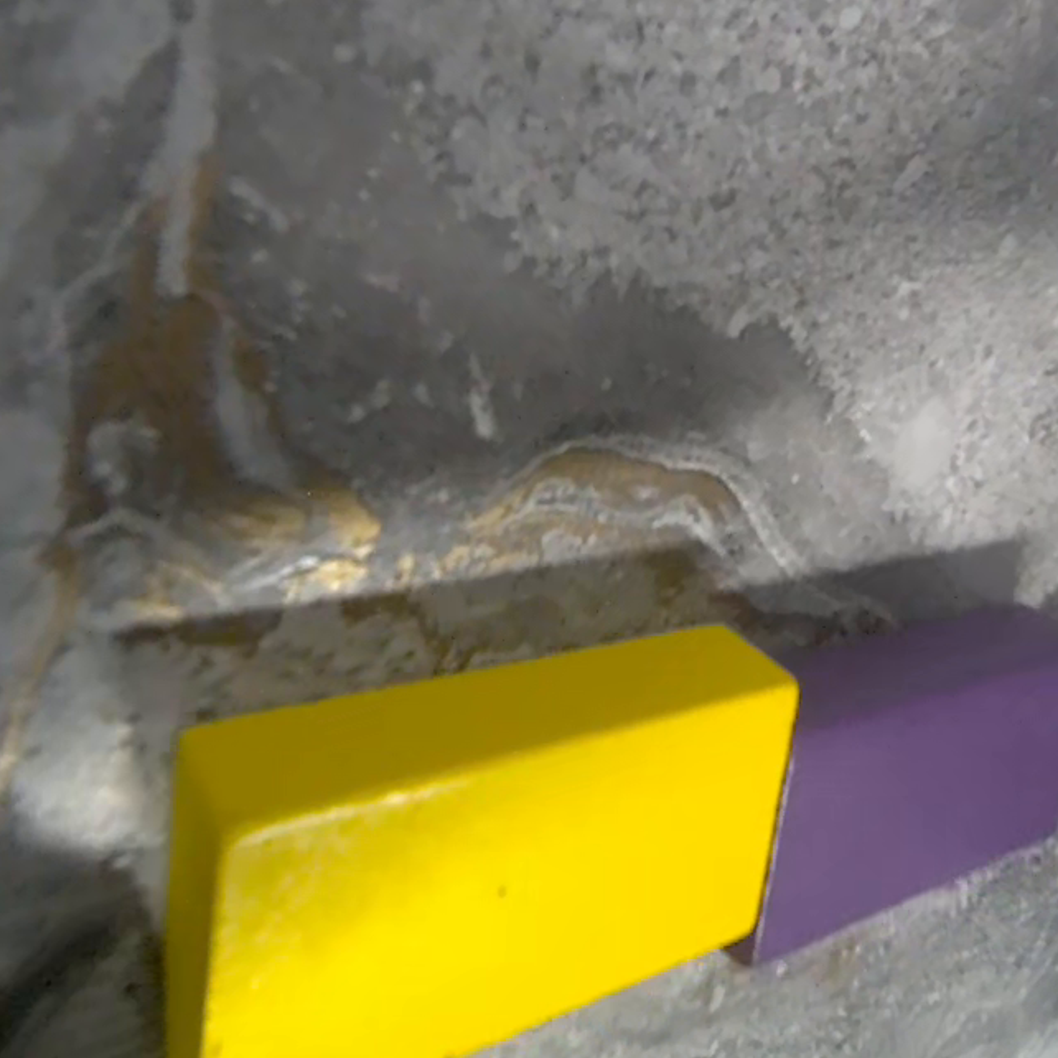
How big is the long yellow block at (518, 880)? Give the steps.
Real span ≈ 6.0 cm
Opposite edges: (167, 950), (772, 831)
Apparent span = √((772 - 167)² + (950 - 831)²) = 617 px
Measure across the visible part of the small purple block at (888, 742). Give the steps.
Real span ≈ 3.4 cm
Opposite edges: (844, 643), (949, 881)
Apparent span = √((949 - 844)² + (881 - 643)²) = 260 px
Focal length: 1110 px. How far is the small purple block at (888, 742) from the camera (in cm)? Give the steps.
Distance from the camera = focal length · real span / apparent span = 1110 · 3.4 / 260 = 14.5 cm
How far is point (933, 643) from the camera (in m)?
0.148
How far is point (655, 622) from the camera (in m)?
0.125
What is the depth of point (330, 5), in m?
0.087
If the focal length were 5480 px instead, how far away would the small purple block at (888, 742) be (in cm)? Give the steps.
Distance from the camera = focal length · real span / apparent span = 5480 · 3.4 / 260 = 71.7 cm
